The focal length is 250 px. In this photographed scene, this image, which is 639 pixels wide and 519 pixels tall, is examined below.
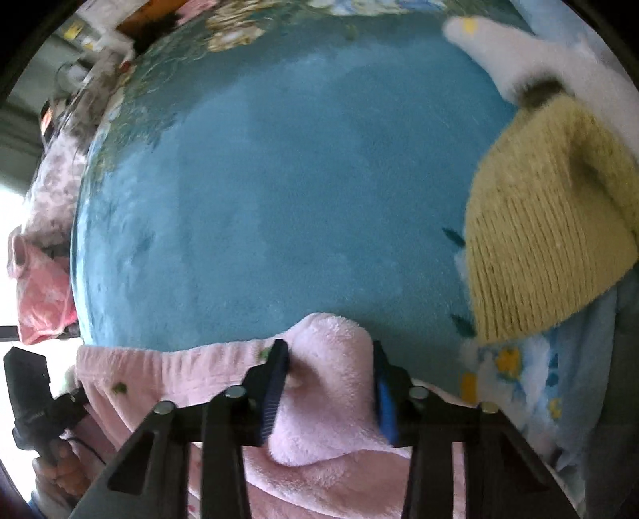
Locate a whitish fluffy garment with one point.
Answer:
(519, 51)

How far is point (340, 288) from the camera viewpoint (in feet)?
0.52

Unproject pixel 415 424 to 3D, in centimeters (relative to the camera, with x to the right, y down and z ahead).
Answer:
(2.9, 4.5, 6.3)

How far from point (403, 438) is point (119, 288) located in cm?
30.0

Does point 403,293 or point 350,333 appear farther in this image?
point 403,293

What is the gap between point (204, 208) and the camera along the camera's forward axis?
185 mm

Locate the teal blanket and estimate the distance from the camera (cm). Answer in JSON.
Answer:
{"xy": [300, 180], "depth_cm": 16.7}

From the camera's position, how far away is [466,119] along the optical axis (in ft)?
0.46

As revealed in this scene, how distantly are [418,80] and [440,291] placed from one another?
18.2 cm

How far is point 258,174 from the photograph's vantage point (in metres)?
0.17

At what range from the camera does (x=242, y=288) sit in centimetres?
17.2

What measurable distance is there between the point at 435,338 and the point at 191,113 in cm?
32.5

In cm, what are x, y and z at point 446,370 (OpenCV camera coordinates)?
(7.9, 5.8, 13.7)

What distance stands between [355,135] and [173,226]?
175mm

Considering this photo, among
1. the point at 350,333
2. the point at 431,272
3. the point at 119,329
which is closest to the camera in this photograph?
the point at 350,333

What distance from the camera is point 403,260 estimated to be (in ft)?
0.49

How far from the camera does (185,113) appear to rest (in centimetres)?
20.6

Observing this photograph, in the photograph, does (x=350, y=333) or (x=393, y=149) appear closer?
(x=350, y=333)

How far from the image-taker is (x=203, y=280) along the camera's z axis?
0.18 meters
